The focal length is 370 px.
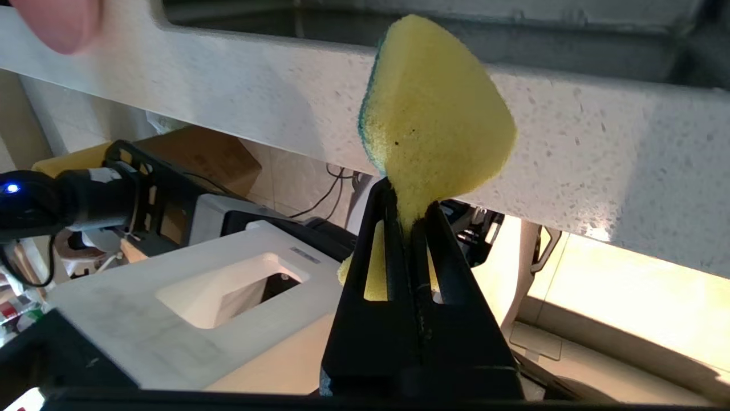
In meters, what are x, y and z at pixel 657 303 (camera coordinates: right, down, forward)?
(0.863, 0.289, 1.080)

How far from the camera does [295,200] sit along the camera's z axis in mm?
1693

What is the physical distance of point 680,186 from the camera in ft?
0.689

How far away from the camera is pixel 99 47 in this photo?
1.492 ft

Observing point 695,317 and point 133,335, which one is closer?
point 133,335

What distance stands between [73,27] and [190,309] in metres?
0.380

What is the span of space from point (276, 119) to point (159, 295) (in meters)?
0.183

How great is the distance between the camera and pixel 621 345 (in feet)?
3.825

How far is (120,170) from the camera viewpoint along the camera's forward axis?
538 mm

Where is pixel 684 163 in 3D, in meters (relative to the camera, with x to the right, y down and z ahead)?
(0.179, -0.024, 0.205)

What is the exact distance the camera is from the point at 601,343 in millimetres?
1196

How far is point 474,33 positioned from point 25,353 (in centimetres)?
45.3

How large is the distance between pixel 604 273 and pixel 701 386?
1.378ft

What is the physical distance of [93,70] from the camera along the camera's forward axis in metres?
0.483

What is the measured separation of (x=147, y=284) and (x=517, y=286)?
922 millimetres

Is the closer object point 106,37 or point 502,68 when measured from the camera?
point 502,68

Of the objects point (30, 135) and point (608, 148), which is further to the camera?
point (30, 135)

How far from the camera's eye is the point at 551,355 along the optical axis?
1.186 metres

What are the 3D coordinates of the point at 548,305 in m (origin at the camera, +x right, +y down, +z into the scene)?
(0.620, 0.335, 1.246)

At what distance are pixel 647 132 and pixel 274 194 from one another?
1660 millimetres

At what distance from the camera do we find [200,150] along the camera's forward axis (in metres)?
1.547

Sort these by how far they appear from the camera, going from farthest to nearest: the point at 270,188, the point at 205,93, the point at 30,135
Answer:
the point at 30,135, the point at 270,188, the point at 205,93

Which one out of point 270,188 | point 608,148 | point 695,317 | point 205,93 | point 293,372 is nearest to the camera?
point 608,148
